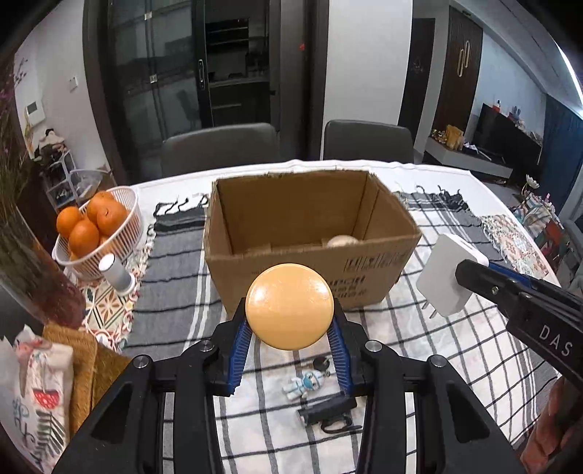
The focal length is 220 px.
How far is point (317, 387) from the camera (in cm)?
22.7
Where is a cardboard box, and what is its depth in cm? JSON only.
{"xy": [266, 221], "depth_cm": 34.9}
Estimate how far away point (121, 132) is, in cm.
112.1
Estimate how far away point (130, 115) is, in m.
1.054
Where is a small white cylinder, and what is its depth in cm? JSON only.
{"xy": [120, 279], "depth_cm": 30.5}
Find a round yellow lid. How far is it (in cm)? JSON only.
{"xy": [288, 303], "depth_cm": 9.4}
